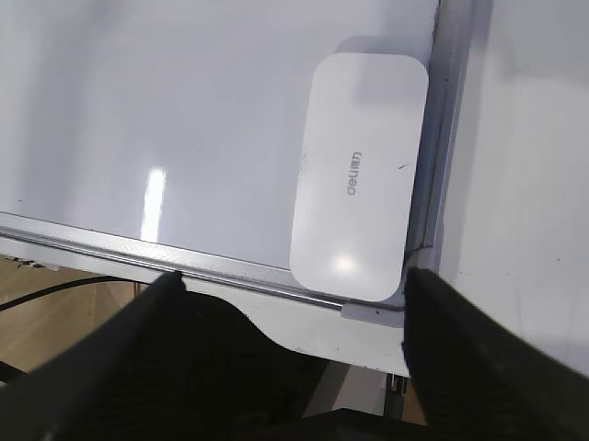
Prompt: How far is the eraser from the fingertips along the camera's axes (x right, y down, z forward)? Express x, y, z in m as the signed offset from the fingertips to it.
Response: 0.035, -0.040, 0.114

